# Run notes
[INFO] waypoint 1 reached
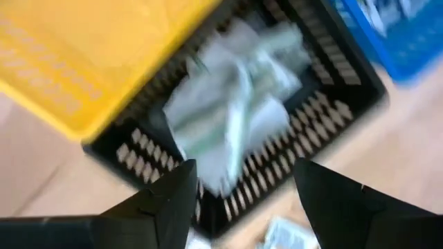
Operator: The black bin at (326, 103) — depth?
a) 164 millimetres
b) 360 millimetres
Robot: a
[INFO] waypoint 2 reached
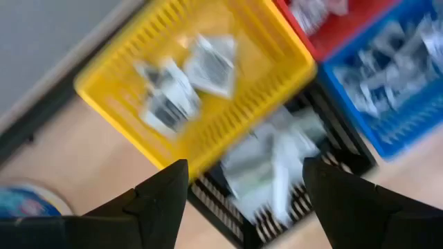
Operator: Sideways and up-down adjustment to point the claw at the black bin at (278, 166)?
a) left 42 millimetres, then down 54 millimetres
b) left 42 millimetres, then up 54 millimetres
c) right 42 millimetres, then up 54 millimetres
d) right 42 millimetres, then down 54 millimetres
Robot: d
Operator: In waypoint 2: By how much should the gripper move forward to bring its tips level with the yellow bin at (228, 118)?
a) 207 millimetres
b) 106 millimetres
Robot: b
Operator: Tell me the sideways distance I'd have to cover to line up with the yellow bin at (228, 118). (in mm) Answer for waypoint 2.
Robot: Left 5 millimetres
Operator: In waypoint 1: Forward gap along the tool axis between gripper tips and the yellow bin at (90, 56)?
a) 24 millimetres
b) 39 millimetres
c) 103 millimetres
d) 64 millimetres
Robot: d
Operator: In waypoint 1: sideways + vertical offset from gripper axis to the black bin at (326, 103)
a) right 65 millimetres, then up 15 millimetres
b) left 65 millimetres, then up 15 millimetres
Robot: a
